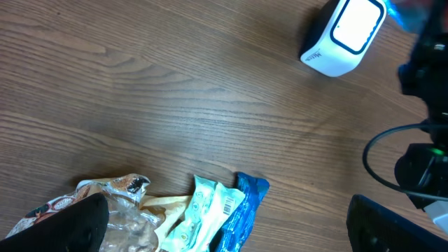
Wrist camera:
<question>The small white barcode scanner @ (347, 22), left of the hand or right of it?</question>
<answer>right</answer>
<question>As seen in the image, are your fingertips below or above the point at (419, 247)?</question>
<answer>above</answer>
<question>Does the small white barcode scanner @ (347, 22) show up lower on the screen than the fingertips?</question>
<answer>no</answer>
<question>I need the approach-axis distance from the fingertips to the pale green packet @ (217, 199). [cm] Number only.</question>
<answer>17.6</answer>
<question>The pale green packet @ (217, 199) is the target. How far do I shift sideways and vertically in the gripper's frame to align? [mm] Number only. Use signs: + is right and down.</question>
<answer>-10, 166</answer>
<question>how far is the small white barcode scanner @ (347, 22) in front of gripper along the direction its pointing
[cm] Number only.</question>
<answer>33.2</answer>
